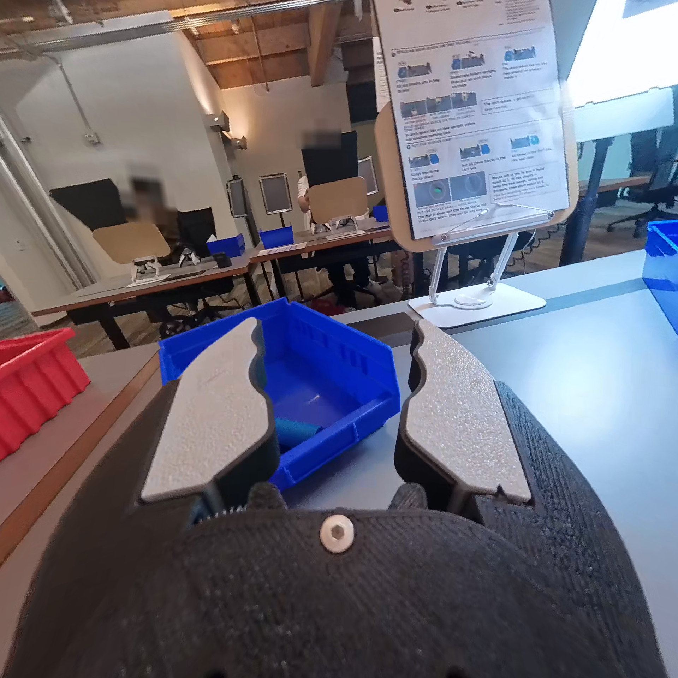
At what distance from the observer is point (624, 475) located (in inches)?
9.62

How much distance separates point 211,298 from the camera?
356.4 centimetres

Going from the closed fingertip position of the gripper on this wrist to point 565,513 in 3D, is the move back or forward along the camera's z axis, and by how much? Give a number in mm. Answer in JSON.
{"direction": "back", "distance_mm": 88}

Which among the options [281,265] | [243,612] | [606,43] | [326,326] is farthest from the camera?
[281,265]

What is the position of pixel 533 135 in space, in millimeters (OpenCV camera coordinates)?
(321, -337, 470)

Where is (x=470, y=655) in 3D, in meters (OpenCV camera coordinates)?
(0.017, 0.042, 0.038)

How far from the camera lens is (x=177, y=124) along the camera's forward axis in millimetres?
3639

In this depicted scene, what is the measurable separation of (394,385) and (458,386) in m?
0.225

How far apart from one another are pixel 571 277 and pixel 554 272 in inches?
1.77

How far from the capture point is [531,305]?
21.05 inches

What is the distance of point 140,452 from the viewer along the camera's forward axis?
0.219ft

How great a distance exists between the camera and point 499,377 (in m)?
0.382

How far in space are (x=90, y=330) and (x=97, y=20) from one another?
3.032 metres

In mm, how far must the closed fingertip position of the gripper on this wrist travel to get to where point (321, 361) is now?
309

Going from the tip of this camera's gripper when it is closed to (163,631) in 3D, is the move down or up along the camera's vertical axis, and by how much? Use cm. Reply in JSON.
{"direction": "down", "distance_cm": 4.9}

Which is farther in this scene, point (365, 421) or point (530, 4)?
point (530, 4)

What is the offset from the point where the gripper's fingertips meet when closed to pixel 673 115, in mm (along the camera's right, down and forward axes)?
(671, -439, 426)

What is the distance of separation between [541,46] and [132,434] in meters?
0.727

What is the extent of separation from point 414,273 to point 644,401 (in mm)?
1949

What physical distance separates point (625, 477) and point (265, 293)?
3.659m

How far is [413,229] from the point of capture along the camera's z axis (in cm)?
46.8

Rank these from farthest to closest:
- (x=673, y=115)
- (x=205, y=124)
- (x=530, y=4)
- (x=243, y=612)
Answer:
(x=205, y=124)
(x=673, y=115)
(x=530, y=4)
(x=243, y=612)

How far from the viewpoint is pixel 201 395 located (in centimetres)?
8.3

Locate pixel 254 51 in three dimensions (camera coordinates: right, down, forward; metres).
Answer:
(-1.397, -4.770, 4.718)

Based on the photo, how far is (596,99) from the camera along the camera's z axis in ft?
2.012

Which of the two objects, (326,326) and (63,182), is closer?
(326,326)

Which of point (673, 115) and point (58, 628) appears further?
point (673, 115)
